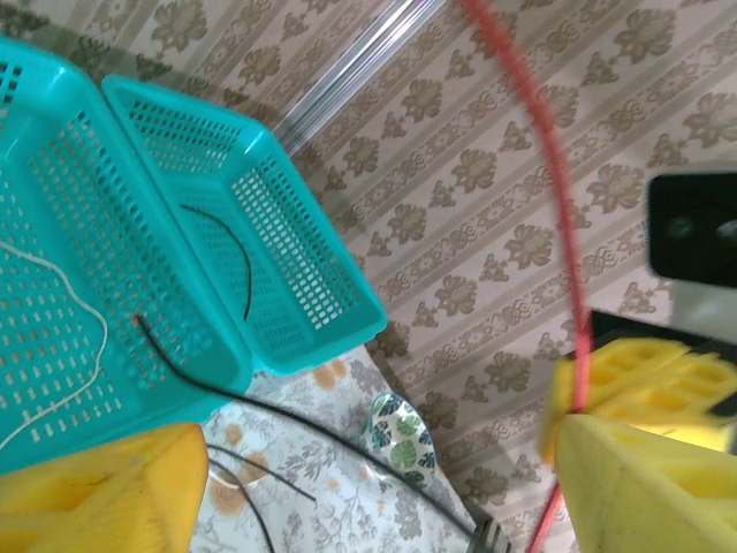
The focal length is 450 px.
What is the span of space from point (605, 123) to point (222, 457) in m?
0.616

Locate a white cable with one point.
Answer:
(80, 391)

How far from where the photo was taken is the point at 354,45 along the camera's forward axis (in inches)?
27.78

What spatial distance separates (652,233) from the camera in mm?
168

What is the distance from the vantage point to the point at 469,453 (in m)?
0.724

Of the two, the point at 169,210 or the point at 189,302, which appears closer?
the point at 189,302

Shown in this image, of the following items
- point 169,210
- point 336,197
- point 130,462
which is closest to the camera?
point 130,462

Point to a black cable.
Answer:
[249, 270]

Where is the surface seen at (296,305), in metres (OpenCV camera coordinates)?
(-0.106, 0.040, 0.628)

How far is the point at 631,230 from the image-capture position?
1.962 ft

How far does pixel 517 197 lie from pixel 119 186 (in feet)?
1.675

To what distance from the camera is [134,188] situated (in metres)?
0.387

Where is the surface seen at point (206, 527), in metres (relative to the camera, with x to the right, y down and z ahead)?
(-0.138, 0.208, 0.370)

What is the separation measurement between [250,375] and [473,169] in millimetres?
474

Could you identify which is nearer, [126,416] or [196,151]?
[126,416]

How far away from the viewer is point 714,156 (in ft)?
1.810

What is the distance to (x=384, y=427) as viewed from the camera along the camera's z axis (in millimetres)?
605

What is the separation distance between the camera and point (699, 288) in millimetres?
176

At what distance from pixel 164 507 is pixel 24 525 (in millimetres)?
21
